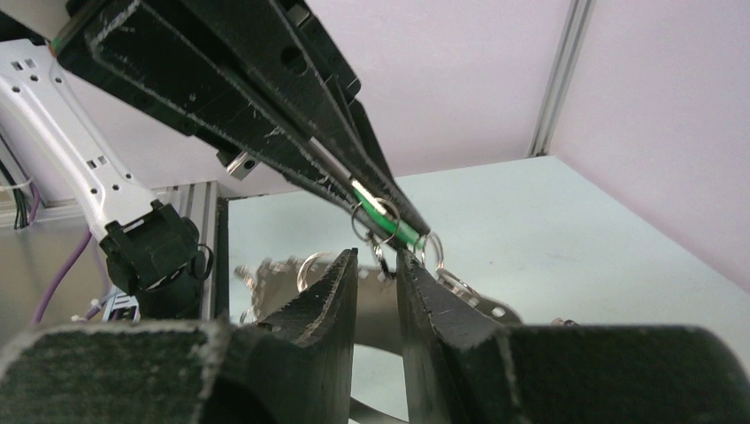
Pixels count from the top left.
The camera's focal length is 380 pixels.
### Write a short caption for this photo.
Robot grippers meet around a small green item and metal rings.

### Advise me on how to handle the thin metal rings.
Pinch them gently and avoid pulling hard, since thin rings can bend or snag.

### how far ahead of the gripper tips is the point @ (389, 221) along its axis
(Unit: cm)
0.9 cm.

### Is the point @ (389, 221) within 3 cm of the gripper's line of approach? True or false?
True.

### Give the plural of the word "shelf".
Shelves

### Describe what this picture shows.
A close-up robot camera view shows black gripper parts around a green item and thin metal rings, above a pale blue surface with light walls behind.

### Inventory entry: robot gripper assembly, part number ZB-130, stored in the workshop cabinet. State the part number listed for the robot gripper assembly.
The part number listed is ZB-130.

